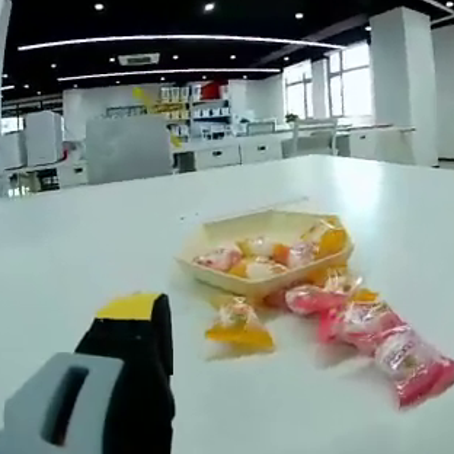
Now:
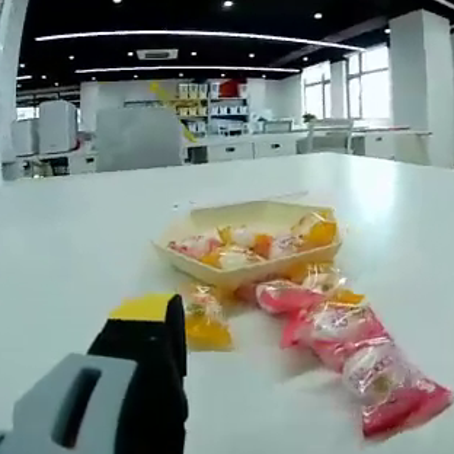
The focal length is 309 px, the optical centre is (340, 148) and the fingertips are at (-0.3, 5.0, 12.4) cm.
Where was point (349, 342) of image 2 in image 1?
[379, 332]
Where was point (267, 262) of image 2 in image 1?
[290, 270]
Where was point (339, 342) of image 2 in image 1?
[370, 333]
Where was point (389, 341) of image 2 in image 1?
[409, 328]
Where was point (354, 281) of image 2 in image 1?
[367, 280]
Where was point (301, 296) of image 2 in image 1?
[328, 297]
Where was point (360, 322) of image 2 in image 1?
[381, 315]
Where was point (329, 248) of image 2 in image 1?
[343, 253]
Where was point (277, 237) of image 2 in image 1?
[293, 246]
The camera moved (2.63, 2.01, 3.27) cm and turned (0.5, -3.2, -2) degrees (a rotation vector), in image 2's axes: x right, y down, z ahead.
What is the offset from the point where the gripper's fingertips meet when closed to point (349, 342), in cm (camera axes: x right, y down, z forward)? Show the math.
Match in image 1: (379, 332)
Lens distortion: too large to triangulate
Depth ≈ 14.9 cm
Right of the camera ≈ 0.5 cm
Down from the camera ≈ 11.0 cm
From the fingertips = (right, down, depth) - fingertips = (0.5, 11.0, 14.9) - (-0.3, 5.0, 12.4) = (0.8, 6.0, 2.5) cm
Between the fingers? no
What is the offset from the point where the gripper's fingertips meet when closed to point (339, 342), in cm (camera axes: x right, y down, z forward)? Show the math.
Match in image 1: (370, 333)
Lens distortion: too large to triangulate
Depth ≈ 14.9 cm
Right of the camera ≈ 0.0 cm
Down from the camera ≈ 10.9 cm
From the fingertips = (right, down, depth) - fingertips = (0.0, 10.9, 14.9) - (-0.3, 5.0, 12.4) = (0.3, 5.9, 2.5) cm
Between the fingers? no
